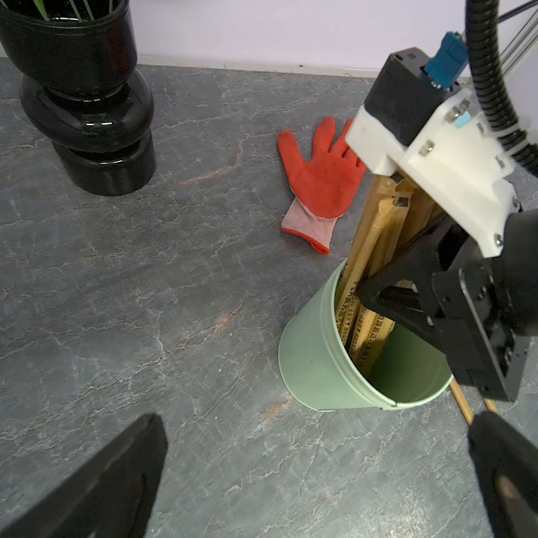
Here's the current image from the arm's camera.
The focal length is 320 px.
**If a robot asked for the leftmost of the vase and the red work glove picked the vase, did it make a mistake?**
No

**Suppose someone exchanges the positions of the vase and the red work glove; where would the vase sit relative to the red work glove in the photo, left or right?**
Right

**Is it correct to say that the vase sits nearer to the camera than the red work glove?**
Yes

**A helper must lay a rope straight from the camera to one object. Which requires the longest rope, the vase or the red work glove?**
The red work glove

